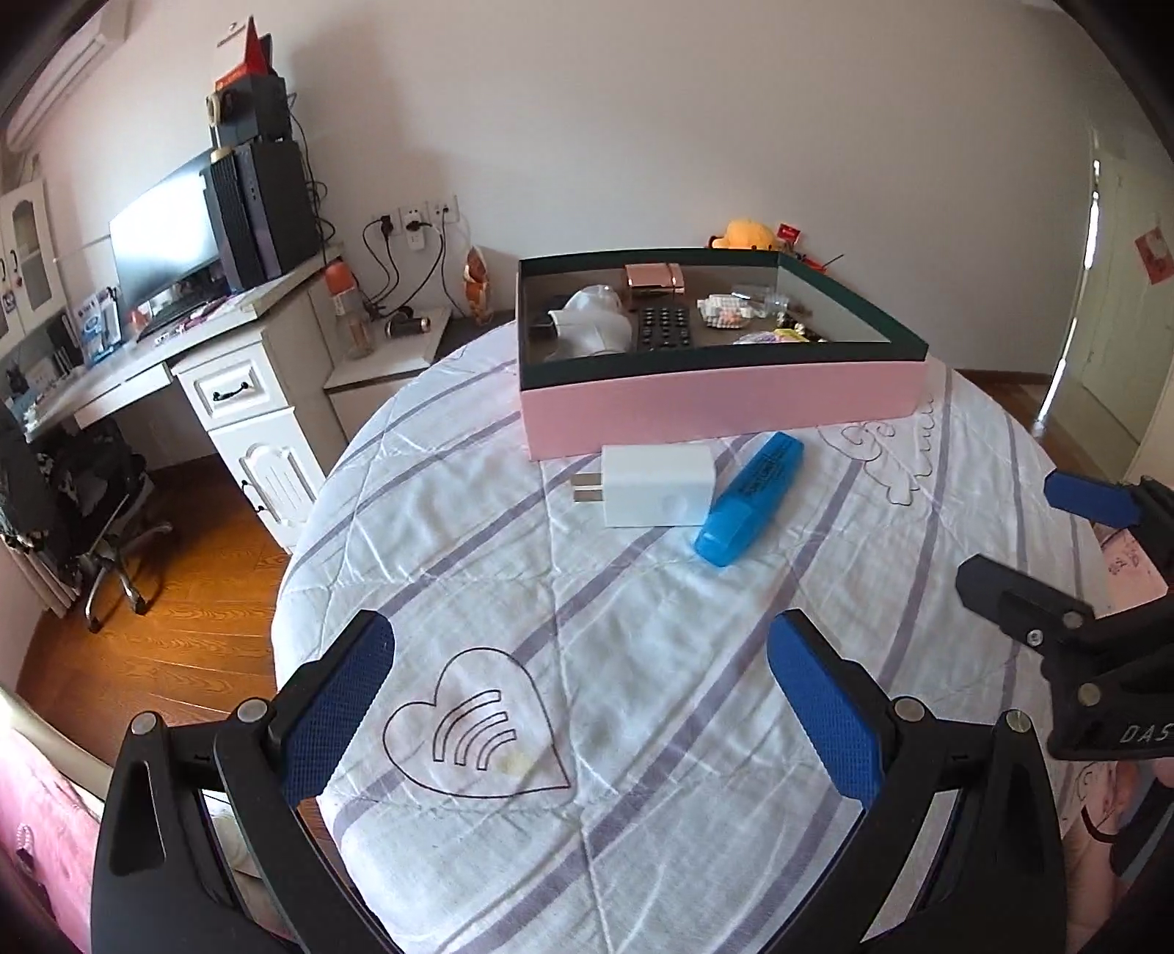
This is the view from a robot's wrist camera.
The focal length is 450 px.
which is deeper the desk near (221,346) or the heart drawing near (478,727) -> My answer is the desk.
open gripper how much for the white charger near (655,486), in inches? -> Close to 1.5 in.
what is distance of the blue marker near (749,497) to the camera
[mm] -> Approximately 201 mm.
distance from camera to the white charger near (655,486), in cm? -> 19.0 cm or so.
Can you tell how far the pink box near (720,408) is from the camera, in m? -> The pink box near (720,408) sits about 0.247 m away.
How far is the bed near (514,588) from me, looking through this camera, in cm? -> It's about 18.8 cm away.
